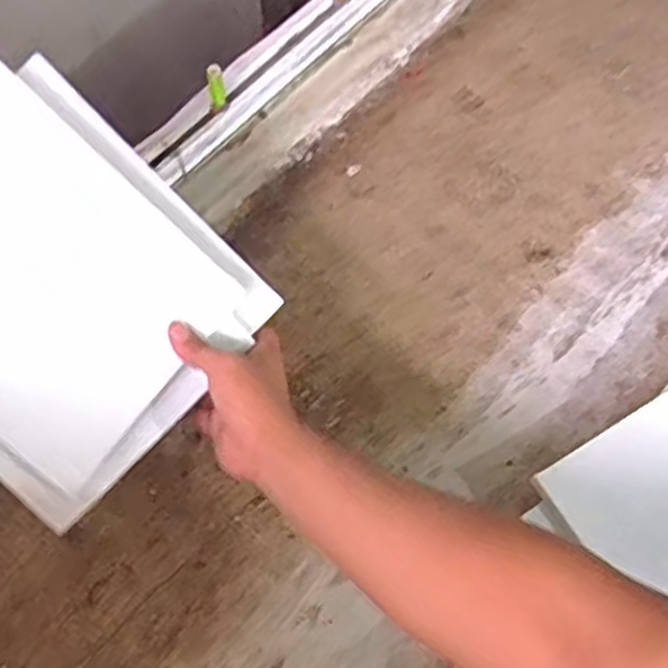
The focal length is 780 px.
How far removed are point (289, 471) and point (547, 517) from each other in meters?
0.222

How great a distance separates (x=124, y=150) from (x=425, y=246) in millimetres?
296

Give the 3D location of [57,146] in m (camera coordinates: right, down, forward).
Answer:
(-0.209, -0.136, 0.612)

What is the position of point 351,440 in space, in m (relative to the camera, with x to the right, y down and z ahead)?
(0.015, 0.095, 0.680)

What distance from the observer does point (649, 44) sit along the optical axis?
89.1cm

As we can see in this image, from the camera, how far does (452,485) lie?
0.661 metres

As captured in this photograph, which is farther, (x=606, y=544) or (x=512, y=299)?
(x=512, y=299)

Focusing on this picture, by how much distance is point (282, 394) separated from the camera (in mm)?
554

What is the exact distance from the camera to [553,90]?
0.859 m

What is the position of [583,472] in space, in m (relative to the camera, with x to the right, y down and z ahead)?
(0.197, 0.113, 0.621)

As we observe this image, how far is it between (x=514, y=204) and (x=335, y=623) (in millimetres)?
436

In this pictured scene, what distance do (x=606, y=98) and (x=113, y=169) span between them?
0.514 metres

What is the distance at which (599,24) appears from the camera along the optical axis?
894mm

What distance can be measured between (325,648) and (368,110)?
536 millimetres

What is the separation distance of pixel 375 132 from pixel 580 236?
0.755 ft

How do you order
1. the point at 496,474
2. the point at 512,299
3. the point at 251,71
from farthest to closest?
the point at 251,71 → the point at 512,299 → the point at 496,474

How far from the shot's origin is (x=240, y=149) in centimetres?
82.4

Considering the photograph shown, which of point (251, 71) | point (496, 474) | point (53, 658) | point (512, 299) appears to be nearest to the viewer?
point (53, 658)

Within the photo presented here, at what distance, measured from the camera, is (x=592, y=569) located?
41.3cm

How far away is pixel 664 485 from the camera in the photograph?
2.030 feet

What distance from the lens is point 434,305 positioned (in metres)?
0.751

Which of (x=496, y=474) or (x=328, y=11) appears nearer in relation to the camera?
(x=496, y=474)

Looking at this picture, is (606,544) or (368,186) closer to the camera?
(606,544)
